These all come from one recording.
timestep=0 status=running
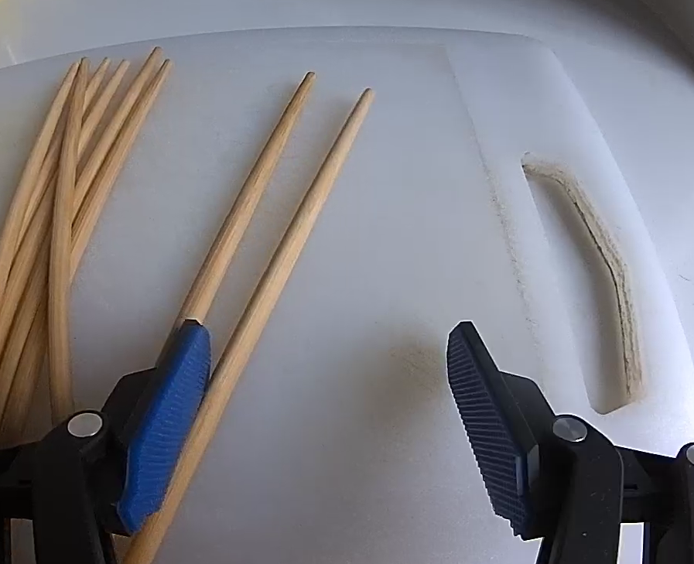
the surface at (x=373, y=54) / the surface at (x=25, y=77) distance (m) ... 0.18
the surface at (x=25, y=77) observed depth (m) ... 0.19
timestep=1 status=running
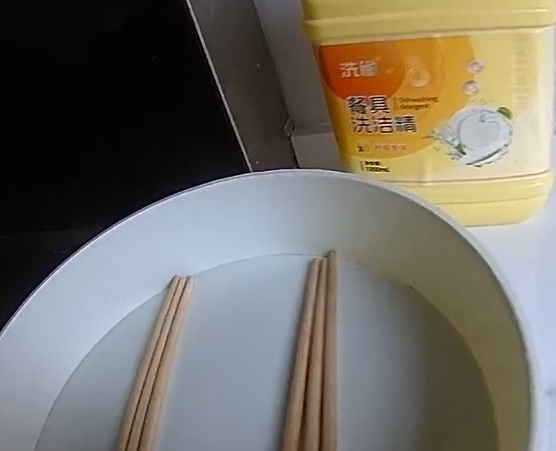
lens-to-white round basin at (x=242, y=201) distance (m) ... 0.31
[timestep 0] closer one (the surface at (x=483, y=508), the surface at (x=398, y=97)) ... surface at (x=483, y=508)
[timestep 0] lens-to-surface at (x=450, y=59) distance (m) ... 0.20
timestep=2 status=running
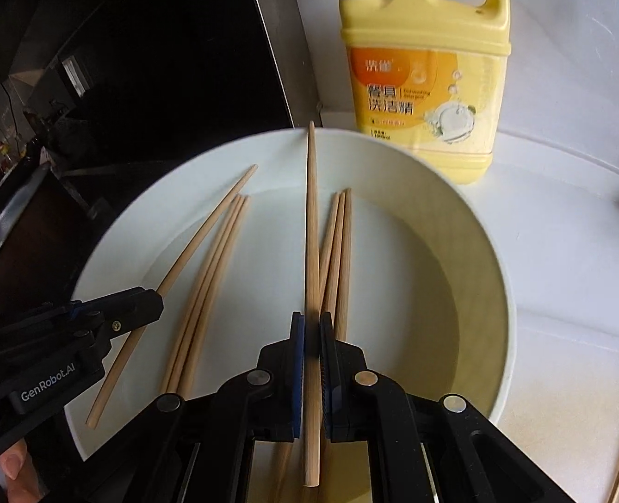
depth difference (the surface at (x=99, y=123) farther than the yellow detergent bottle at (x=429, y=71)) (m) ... 0.20
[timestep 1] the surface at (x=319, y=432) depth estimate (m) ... 0.22
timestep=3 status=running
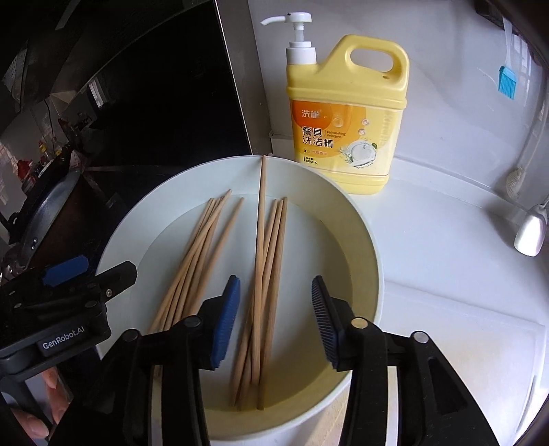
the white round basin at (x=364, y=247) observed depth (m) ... 0.17
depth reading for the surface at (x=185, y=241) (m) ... 0.25
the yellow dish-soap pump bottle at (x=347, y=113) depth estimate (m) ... 0.19
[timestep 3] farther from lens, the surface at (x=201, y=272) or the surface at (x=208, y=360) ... surface at (x=201, y=272)
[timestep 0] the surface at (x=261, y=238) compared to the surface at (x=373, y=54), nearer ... surface at (x=261, y=238)
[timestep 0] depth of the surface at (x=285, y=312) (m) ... 0.14
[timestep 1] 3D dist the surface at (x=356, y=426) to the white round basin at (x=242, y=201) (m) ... 0.15
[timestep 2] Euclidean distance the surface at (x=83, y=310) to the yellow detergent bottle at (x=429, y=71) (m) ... 0.27
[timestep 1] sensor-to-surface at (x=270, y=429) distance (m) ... 0.23
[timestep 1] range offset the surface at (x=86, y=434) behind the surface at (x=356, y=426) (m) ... 0.05
